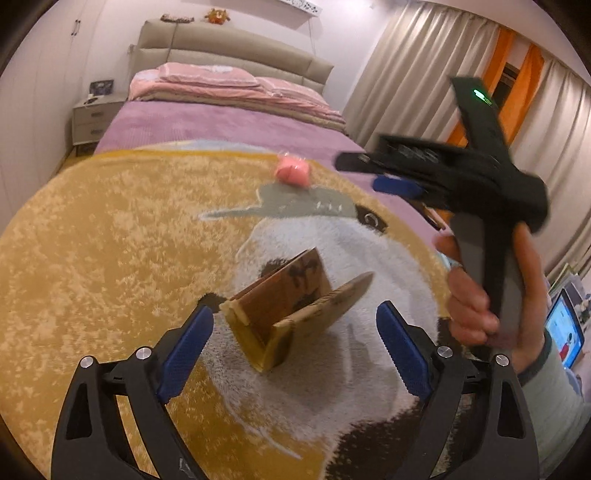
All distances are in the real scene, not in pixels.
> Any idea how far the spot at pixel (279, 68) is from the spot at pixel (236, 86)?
about 790 millimeters
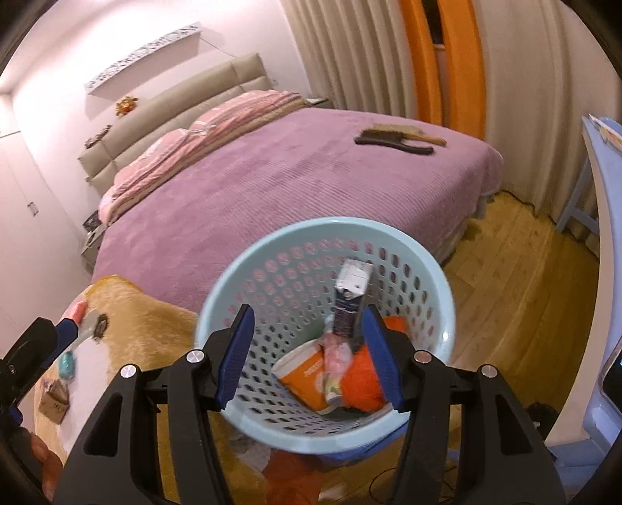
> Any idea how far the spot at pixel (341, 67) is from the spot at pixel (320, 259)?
about 2020 millimeters
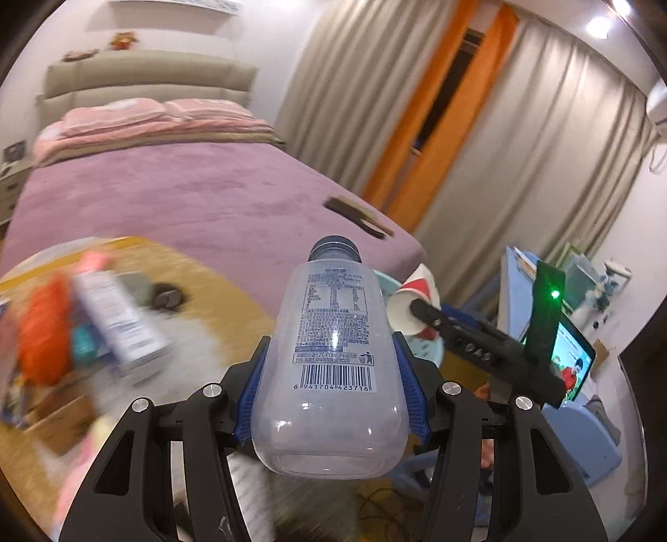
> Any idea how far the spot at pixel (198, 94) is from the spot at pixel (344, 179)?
about 1449 millimeters
